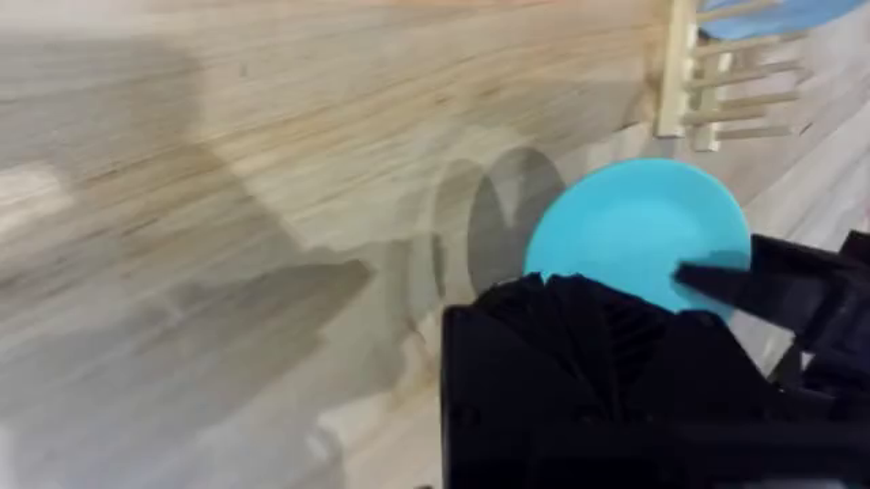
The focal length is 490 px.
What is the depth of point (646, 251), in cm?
24.9
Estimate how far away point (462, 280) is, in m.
0.28
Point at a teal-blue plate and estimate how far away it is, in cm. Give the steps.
Location: (647, 216)
Edges: (552, 204), (749, 255)
Size in pixels = √((749 − 552)² + (255 − 204)²) = 203 px
Real size ≈ 10.3 cm
Depth = focal length × real size ÷ size in pixels = 490 × 10.3 ÷ 203 = 24.9 cm
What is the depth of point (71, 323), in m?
0.17
